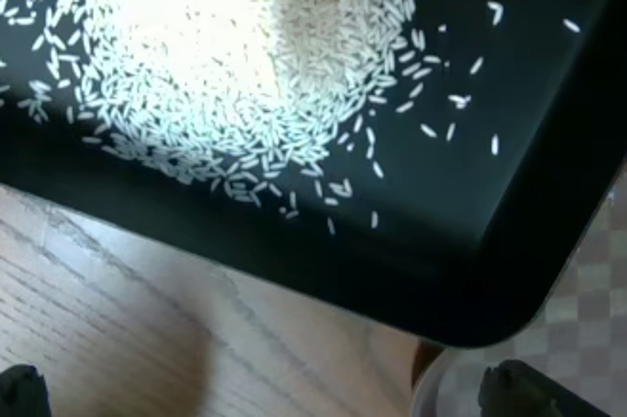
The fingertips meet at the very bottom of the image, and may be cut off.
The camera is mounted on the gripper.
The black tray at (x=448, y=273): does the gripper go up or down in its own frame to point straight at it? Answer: down
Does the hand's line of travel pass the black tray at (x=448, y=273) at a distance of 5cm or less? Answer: no
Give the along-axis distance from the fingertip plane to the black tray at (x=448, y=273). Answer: 5.0in
